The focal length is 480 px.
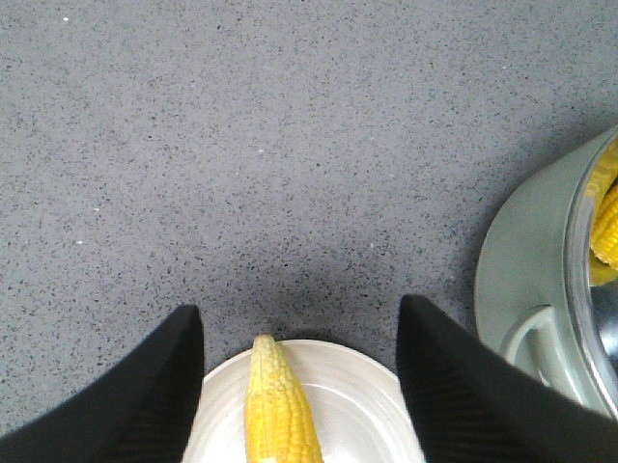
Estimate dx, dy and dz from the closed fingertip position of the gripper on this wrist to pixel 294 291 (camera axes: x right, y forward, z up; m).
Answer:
(-0.002, 0.241, -0.030)

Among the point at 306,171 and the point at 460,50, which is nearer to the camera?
the point at 306,171

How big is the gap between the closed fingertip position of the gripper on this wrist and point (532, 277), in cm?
19.1

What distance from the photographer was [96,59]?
41.9 centimetres

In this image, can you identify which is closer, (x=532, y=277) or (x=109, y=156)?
(x=532, y=277)

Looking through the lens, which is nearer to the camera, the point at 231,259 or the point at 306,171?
the point at 231,259

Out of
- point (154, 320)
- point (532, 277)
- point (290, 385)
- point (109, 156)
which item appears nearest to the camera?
point (532, 277)

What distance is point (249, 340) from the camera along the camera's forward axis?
0.352 m

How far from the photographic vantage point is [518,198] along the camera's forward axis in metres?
0.333

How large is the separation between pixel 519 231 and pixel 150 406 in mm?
268

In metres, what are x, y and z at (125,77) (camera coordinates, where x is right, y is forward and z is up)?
(-0.148, 0.414, 0.116)

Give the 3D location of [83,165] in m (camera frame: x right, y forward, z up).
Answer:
(-0.173, 0.390, 0.038)

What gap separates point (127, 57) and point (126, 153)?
0.092 meters

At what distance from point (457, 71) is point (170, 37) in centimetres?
25.7

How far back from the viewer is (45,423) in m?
0.070

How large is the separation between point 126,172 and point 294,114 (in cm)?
14.6

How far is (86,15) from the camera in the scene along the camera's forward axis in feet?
1.416

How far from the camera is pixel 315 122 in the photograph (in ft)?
1.336

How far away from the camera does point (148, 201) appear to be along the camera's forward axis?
381 millimetres

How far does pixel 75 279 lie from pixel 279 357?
170 mm

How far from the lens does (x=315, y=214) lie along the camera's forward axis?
1.252ft

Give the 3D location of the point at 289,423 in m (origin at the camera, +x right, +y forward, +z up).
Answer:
(-0.005, 0.288, -0.127)

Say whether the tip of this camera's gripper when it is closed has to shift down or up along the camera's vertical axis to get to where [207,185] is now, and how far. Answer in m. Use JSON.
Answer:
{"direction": "up", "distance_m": 0.052}

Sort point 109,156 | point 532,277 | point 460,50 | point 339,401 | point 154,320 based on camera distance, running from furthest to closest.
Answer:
1. point 460,50
2. point 109,156
3. point 154,320
4. point 339,401
5. point 532,277

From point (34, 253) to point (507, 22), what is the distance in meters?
0.451

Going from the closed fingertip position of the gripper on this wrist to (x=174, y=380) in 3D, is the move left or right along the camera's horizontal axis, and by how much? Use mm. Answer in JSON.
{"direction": "left", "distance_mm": 24}

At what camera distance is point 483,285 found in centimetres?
32.3
